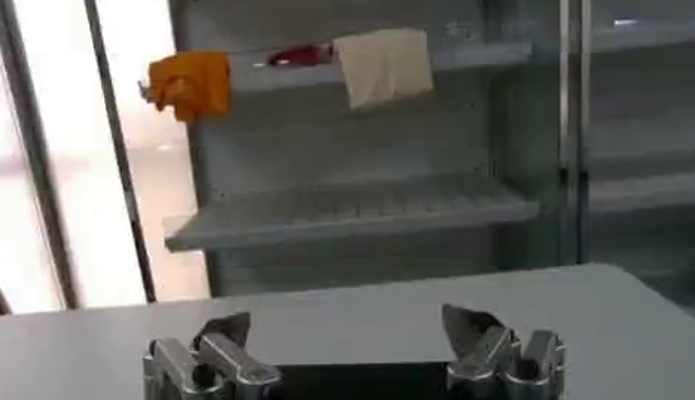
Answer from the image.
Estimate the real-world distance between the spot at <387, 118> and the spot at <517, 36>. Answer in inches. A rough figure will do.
17 inches.
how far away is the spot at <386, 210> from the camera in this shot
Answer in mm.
1246 millimeters.
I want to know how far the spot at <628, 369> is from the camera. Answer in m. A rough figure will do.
0.41 meters.
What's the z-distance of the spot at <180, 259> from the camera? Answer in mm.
1776 millimeters.
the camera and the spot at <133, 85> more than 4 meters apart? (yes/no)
No.
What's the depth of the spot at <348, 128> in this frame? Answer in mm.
1501 millimeters.
